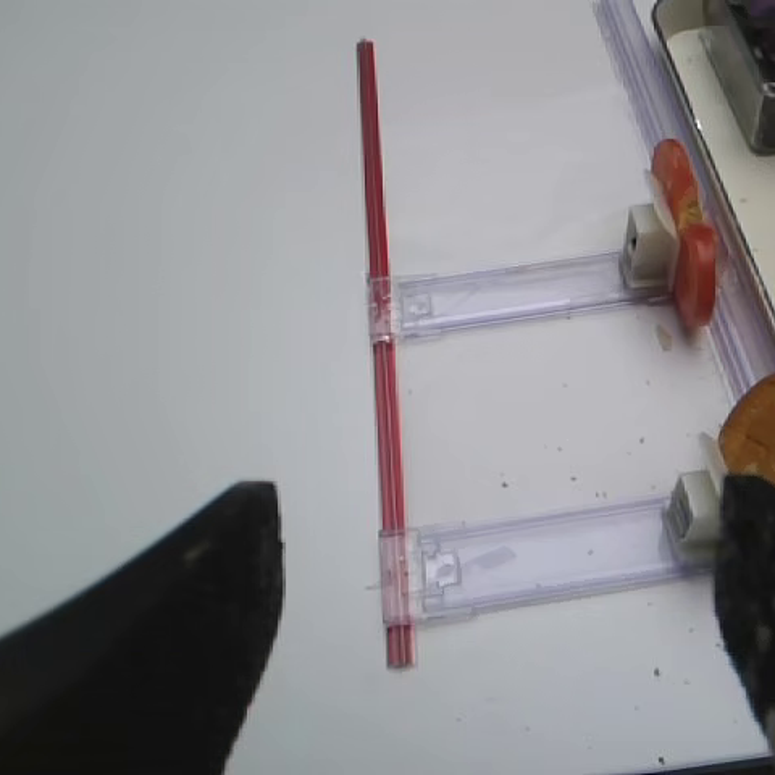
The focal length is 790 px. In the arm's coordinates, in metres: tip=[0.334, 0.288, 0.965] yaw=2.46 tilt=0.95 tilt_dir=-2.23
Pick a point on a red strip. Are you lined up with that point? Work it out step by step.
Red strip: pixel (386, 394)
Where the gripper would land if lowered straight down: (510, 732)
Offset right in the image ≈ -0.058 m
Offset up in the image ≈ 0.148 m
Image right, in the arm's axes = (cos(yaw), sin(yaw)) = (cos(2.46), sin(2.46)) = (-0.777, 0.630)
Image up, in the arm's axes = (-sin(yaw), cos(yaw)) = (-0.630, -0.777)
Move = offset right × image right + offset up × image up = -0.058 × (-0.777, 0.630) + 0.148 × (-0.630, -0.777) = (-0.048, -0.152) m
Target = tip + move = (0.334, 0.288) + (-0.048, -0.152) = (0.286, 0.136) m
Length of the move = √((-0.048)² + (-0.152)²) = 0.159 m
Lined up (within 0.02 m)? 0.159 ≥ 0.02, so no
